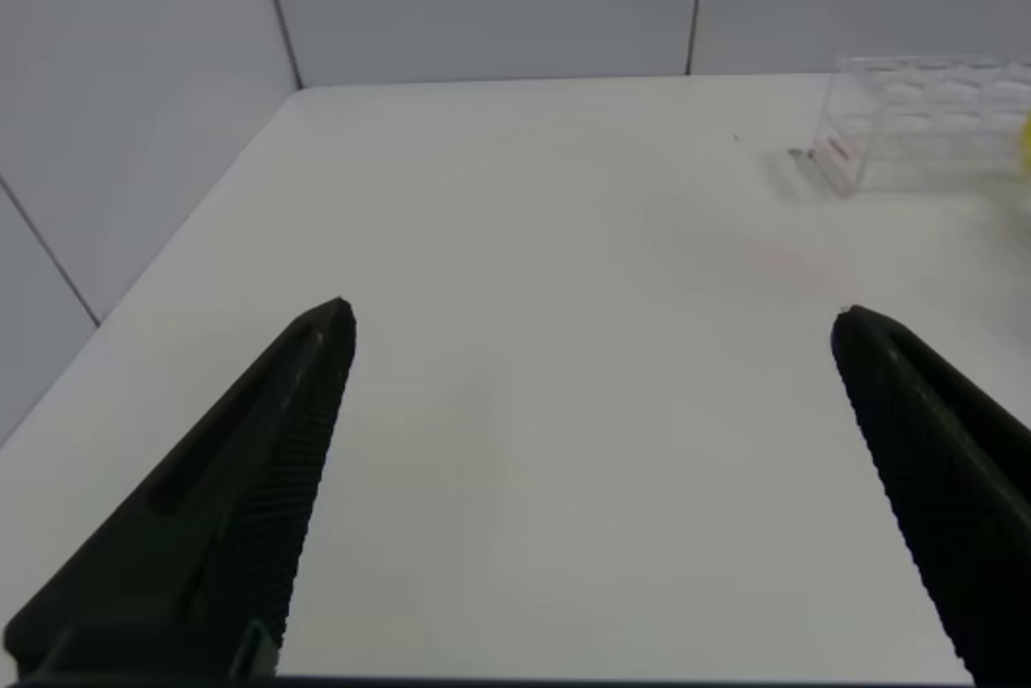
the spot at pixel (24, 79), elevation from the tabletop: 121 millimetres
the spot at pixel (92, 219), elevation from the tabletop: 47 millimetres
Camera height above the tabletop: 231 millimetres
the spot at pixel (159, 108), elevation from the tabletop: 69 millimetres
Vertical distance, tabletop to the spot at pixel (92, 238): 39 millimetres
